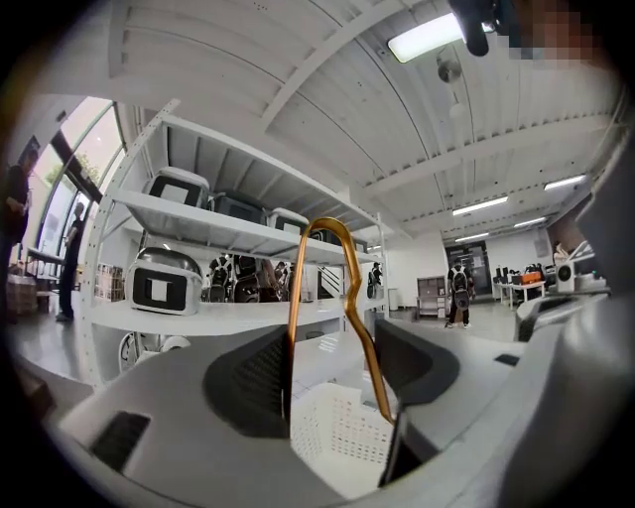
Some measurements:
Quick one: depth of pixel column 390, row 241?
It's 5.02m away.
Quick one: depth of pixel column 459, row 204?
It's 2.64m away.
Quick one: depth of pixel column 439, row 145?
It's 1.39m away.
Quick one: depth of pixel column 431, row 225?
It's 3.88m away.
